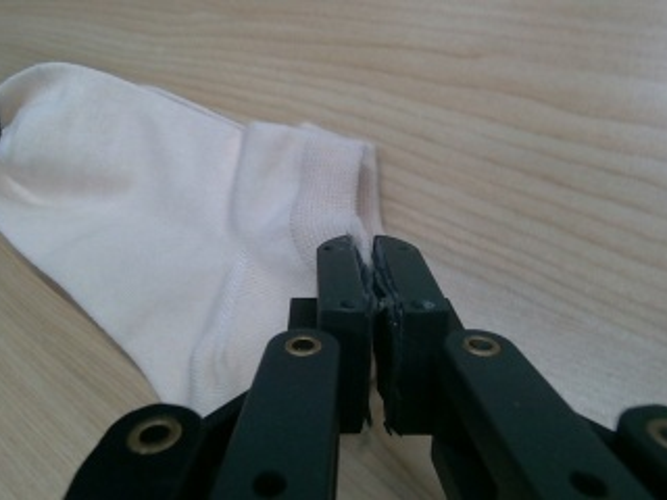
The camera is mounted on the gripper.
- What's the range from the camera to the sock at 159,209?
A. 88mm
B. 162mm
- B. 162mm
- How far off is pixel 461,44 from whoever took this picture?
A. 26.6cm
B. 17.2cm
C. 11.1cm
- B. 17.2cm
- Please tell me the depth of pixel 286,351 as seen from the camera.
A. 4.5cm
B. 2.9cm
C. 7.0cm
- C. 7.0cm
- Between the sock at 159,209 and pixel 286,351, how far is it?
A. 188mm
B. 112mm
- B. 112mm
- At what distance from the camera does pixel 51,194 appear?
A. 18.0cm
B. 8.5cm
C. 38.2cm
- A. 18.0cm
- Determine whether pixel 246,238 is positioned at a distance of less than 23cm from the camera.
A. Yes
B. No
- A. Yes
